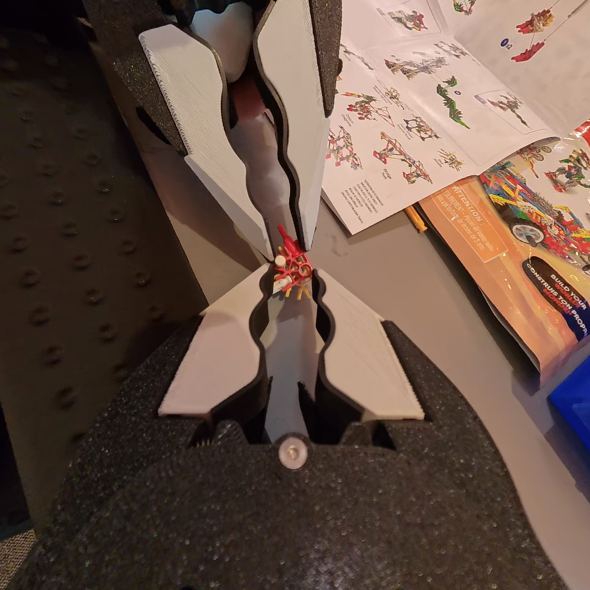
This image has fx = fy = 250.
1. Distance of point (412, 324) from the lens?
about 0.180 meters
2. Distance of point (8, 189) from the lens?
about 0.139 meters
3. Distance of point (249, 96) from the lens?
about 0.140 meters
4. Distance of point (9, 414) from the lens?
about 0.111 meters
